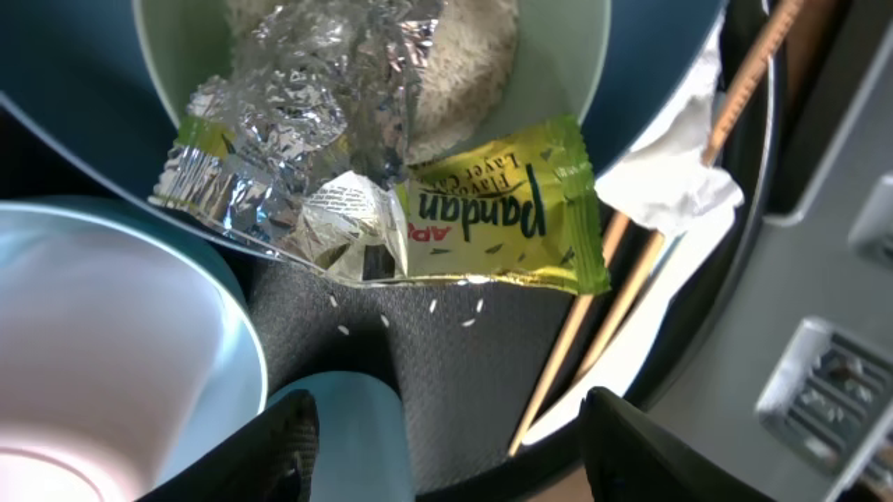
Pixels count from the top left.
Q1. What two moves in the plane at right angles to the fingers would put the TCP in line with the white tissue seen at (670, 176)?
A1. right: 8.9 centimetres and up: 2.0 centimetres

Q2. In this wrist-cam shot, is the yellow-green wrapper seen at (497, 209) on the left or the right side of the fingers?
A2. right

Q3. Relative to the TCP, is the chopsticks seen at (643, 274) off to the right? Answer yes or no.
A3. yes

Q4. State the up/down offset of the yellow-green wrapper seen at (497, 209) from the gripper's pointing line in the end effector's frame.
A4. up: 2.4 centimetres

Q5. What is the remaining forward travel for the fingers to reach the yellow-green wrapper seen at (497, 209)?
A5. 5.5 centimetres

